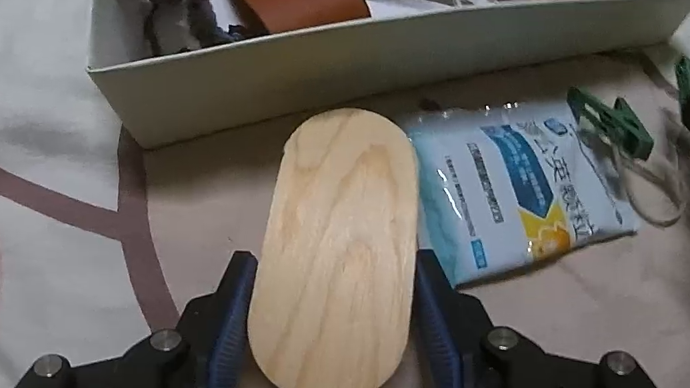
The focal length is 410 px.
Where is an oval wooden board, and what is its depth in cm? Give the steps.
Position in the image: (341, 235)
Edges: (261, 249), (414, 263)
Apparent span = √((414 - 261)² + (263 - 249)²) = 154 px
Physical span ≈ 4.2 cm
Depth = focal length · physical span / apparent span = 410 · 4.2 / 154 = 11.2 cm
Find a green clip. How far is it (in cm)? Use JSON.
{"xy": [611, 125], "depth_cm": 14.0}
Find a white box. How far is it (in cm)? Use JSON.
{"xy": [401, 48], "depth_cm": 13.3}
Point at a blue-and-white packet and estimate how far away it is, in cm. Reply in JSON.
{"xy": [508, 188], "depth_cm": 13.5}
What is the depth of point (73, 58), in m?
0.161
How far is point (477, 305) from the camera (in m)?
0.091
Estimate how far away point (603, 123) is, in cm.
14.5
